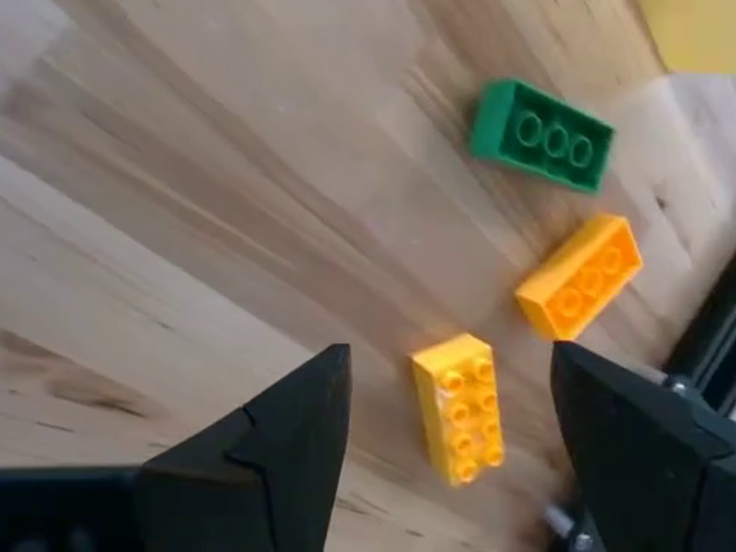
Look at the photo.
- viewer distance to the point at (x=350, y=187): 199mm
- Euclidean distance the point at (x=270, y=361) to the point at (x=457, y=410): 83mm
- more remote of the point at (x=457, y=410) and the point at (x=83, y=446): the point at (x=457, y=410)
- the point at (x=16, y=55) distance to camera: 149mm
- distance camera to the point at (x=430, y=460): 248mm
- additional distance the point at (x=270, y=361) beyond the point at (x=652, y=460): 135mm
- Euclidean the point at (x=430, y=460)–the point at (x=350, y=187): 142mm
